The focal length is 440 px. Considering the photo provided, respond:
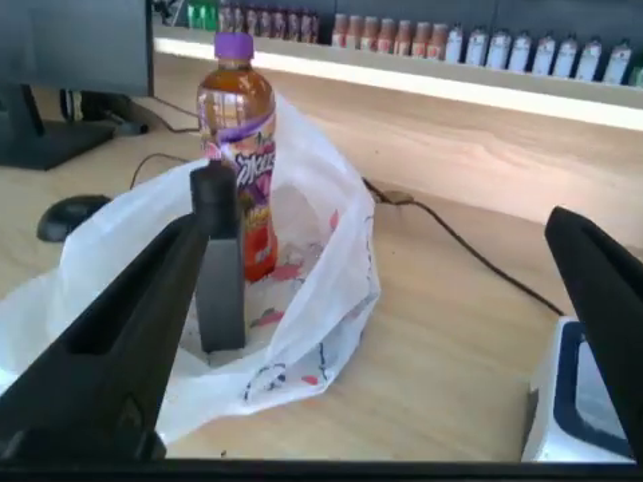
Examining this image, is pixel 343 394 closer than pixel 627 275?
No

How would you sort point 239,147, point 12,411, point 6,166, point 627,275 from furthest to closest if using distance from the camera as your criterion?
1. point 6,166
2. point 239,147
3. point 627,275
4. point 12,411

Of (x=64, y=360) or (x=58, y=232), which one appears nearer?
(x=64, y=360)

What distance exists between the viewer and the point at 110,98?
801mm

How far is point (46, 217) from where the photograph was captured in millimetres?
480

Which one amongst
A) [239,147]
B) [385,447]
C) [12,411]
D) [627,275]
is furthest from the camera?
[239,147]

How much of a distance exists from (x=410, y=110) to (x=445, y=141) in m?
0.060

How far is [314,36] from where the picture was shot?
1.861 metres

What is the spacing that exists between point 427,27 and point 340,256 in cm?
165.1

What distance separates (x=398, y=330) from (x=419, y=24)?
1638 mm

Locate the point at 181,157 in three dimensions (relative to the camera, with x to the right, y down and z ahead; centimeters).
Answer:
(-21.4, -12.9, 69.1)

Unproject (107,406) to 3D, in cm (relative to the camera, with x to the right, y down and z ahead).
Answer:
(-3.3, 2.5, 6.9)

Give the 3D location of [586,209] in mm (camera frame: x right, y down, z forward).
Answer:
(320, -38, 508)

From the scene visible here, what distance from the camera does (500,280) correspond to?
43.1cm

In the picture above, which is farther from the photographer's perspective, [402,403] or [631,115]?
[631,115]

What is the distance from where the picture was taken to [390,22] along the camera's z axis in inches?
68.26

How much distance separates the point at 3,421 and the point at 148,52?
0.620 meters

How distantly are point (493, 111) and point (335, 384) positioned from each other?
381mm

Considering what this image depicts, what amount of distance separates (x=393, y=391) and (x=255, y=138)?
215mm

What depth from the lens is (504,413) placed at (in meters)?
0.296

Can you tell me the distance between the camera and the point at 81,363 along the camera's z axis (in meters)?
0.073

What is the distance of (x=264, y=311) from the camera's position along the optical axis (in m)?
0.379

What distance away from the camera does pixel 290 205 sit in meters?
0.478
